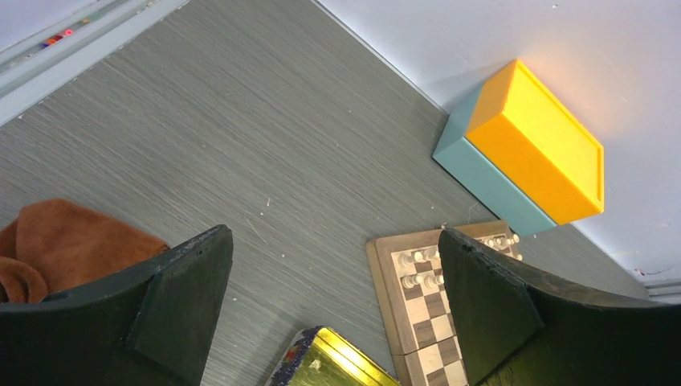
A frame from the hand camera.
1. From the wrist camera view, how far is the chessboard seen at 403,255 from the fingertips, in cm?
32.8 cm
